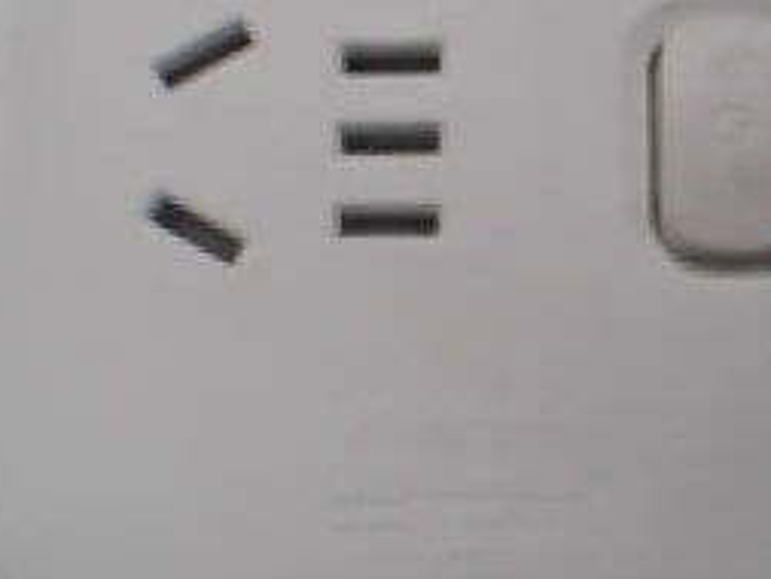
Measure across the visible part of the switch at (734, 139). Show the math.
Actual size ≈ 1.9 cm
Opposite edges: (730, 12), (738, 262)
Size in the image = √((738 - 730)² + (262 - 12)²) = 250 px
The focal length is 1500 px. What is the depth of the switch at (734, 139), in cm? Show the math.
Depth = focal length × actual size / size in the image = 1500 × 1.9 / 250 = 11.4 cm
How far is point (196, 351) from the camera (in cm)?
10.9
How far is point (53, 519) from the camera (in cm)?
10.7
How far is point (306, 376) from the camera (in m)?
0.108
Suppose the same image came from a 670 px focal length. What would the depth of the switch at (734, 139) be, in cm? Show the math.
Depth = focal length × actual size / size in the image = 670 × 1.9 / 250 = 5.1 cm
